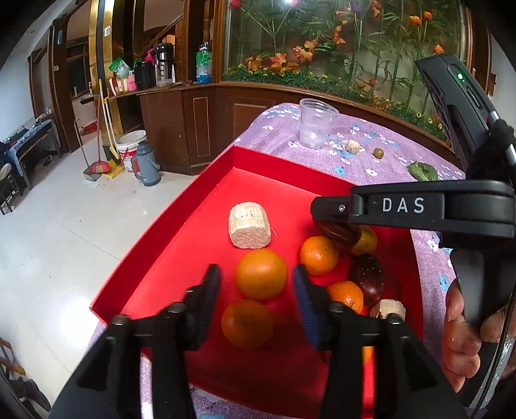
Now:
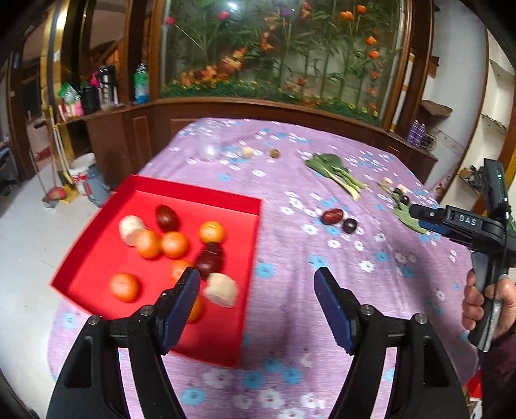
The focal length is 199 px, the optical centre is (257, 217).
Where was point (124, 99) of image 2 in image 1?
[182, 78]
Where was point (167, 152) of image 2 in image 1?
[259, 130]
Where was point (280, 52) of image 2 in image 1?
[350, 48]
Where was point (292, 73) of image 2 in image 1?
[362, 72]
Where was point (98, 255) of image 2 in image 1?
[180, 258]
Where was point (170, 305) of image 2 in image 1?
on the gripper
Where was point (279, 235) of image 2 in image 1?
hidden
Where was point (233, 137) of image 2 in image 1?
[327, 126]
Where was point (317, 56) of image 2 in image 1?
[387, 58]
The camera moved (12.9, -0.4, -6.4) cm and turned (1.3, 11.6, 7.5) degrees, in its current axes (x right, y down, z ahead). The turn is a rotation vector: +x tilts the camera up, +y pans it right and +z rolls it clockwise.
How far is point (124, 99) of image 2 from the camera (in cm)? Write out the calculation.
Same point in image 1: (182, 78)
Lens distortion: too large to triangulate
Depth by eye ≈ 108.0 cm
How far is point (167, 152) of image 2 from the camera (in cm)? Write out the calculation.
Same point in image 1: (259, 130)
Lens distortion: too large to triangulate
Depth by eye ≈ 44.3 cm
